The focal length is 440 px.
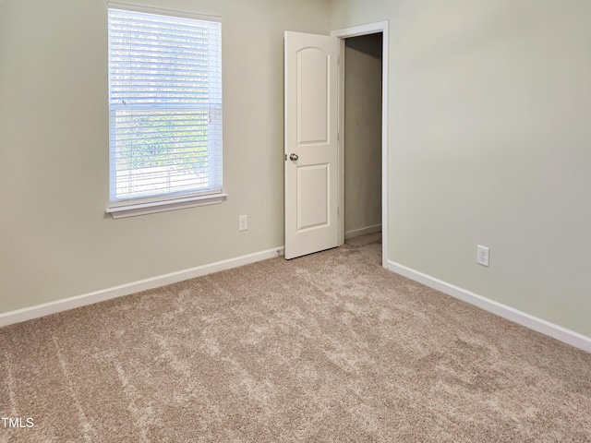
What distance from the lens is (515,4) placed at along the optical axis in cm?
256

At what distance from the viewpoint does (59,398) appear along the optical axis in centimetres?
202

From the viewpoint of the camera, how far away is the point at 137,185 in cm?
314

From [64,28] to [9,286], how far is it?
165cm

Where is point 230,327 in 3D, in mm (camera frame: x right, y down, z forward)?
(-406, 660, 2715)

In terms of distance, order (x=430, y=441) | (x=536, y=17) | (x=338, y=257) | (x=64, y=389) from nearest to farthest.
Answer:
1. (x=430, y=441)
2. (x=64, y=389)
3. (x=536, y=17)
4. (x=338, y=257)

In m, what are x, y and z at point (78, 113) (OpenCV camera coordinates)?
(-1.41, -0.70, 2.83)

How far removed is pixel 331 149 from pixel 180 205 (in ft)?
5.00

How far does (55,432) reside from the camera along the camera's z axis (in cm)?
180

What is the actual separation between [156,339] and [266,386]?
0.83 metres

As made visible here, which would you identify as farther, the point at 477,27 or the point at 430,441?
the point at 477,27

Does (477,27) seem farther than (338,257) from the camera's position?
No

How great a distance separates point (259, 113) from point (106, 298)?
1.89m

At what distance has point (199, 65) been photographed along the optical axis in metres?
3.31

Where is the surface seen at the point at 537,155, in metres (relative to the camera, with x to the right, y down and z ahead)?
(1.42, -0.39, 2.55)

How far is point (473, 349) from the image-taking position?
8.02 ft

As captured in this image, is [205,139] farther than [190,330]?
Yes

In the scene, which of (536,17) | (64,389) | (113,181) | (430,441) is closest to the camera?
(430,441)

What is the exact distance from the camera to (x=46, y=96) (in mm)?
2695

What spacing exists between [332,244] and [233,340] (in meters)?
1.92

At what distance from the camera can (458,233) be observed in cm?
310

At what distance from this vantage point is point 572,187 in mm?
2420

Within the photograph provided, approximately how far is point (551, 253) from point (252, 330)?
6.02ft
